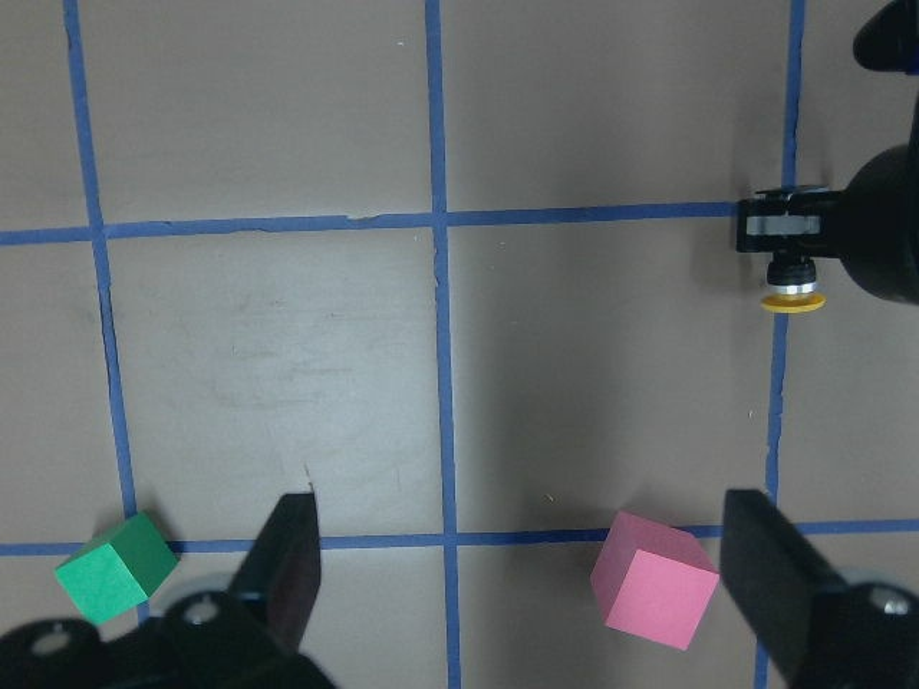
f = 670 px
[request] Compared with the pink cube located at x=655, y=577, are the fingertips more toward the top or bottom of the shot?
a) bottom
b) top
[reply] b
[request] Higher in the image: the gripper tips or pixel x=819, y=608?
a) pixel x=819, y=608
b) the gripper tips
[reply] b
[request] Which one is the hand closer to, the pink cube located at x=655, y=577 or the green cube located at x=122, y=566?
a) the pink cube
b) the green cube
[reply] a
